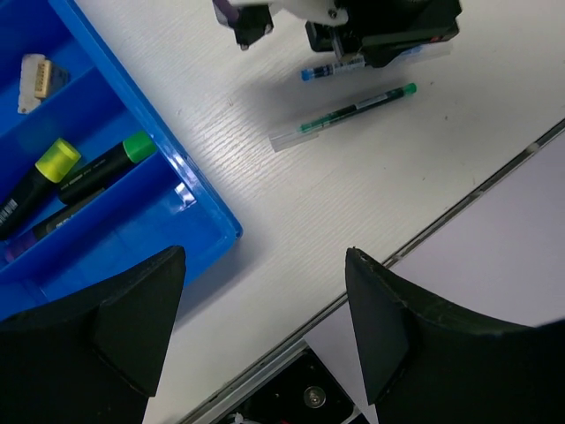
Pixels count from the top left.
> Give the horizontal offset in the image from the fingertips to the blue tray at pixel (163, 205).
left by 0.098 m
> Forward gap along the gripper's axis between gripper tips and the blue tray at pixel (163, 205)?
0.126 m
